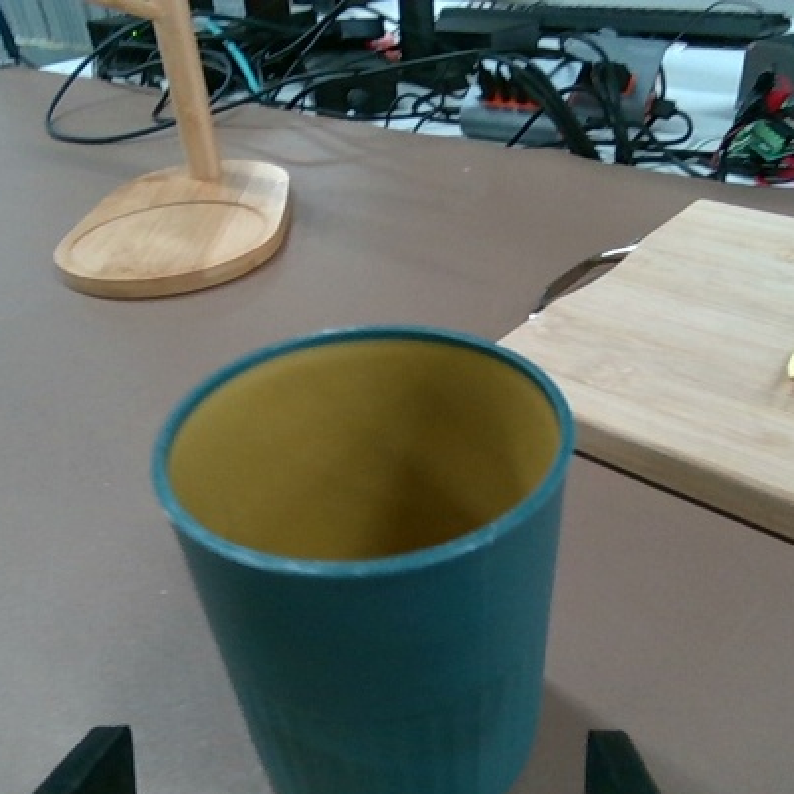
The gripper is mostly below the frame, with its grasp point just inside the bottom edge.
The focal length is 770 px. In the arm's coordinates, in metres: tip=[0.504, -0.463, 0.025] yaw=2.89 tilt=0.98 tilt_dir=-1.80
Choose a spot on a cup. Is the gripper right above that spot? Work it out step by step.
Cup: at (361, 595)
Where the gripper would land: (360, 773)
Offset right in the image ≈ 0.006 m
Offset up in the image ≈ -0.005 m (as if seen from straight overhead; perspective puts the point's pixel above the landing spot)
Image right, in the arm's axes = (cos(yaw), sin(yaw)) = (cos(2.89), sin(2.89)) = (-0.969, 0.249)
Image up, in the arm's axes = (-sin(yaw), cos(yaw)) = (-0.249, -0.969)
Move = offset right × image right + offset up × image up = 0.006 × (-0.969, 0.249) + (-0.005) × (-0.249, -0.969) = (-0.005, 0.006) m
Target = tip + move = (0.504, -0.463) + (-0.005, 0.006) = (0.499, -0.457) m
Length of the move = √((-0.005)² + 0.006²) = 0.008 m
Lined up (within 0.02 m)? 0.008 < 0.02, so yes
